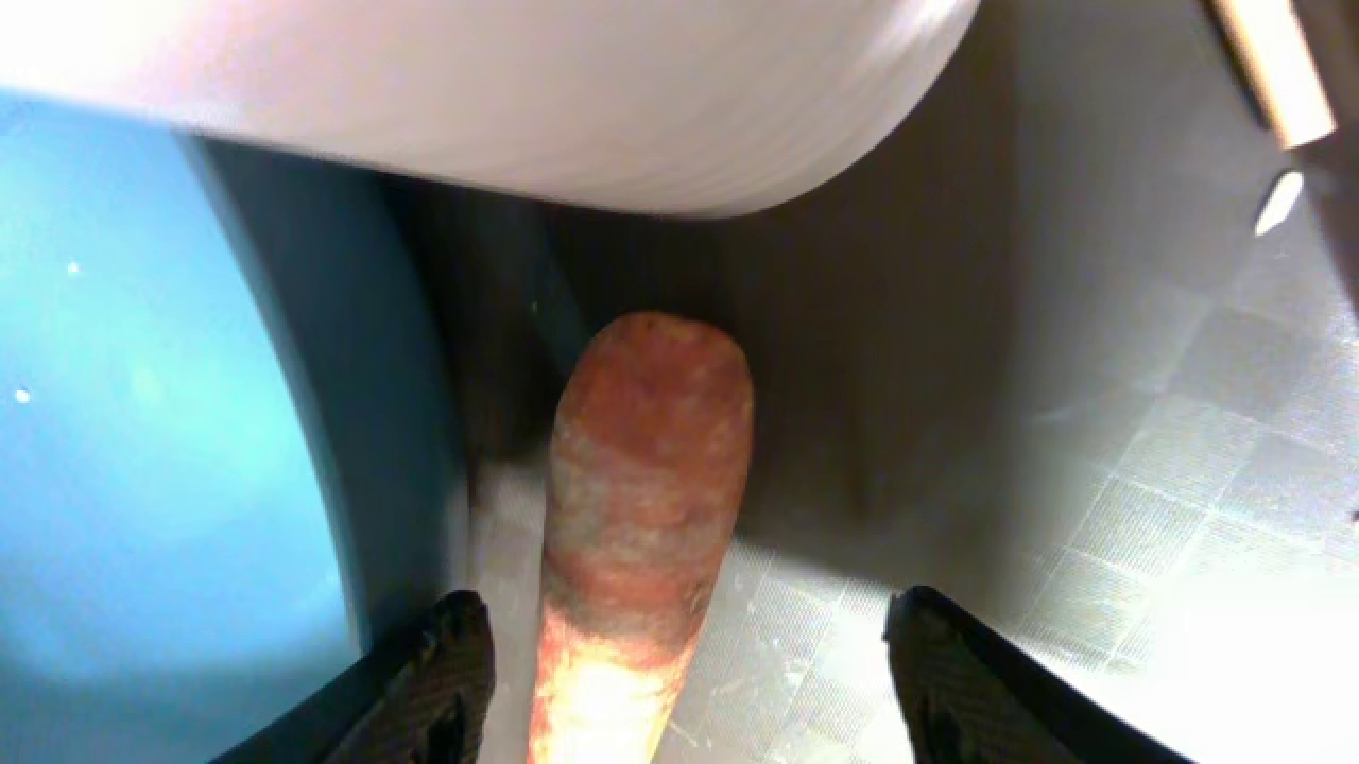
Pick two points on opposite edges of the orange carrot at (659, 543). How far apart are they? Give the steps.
Real span ≈ 2.6 cm
Endpoints: (543, 533), (727, 550)
Span in pixels = sqrt((727 - 543)^2 + (550 - 533)^2) = 185 px
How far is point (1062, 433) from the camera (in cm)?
9.2
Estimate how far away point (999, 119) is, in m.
0.085
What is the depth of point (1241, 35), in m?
0.074
